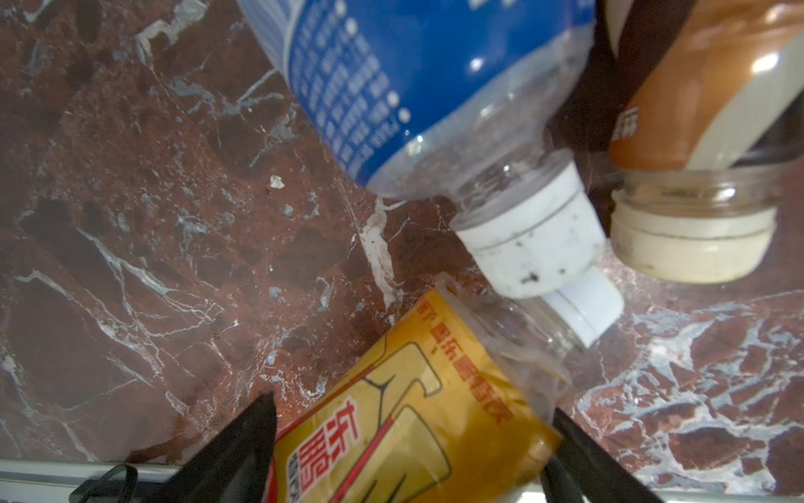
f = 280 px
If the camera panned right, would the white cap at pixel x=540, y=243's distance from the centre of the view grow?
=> no
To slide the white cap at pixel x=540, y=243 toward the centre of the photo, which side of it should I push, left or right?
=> right
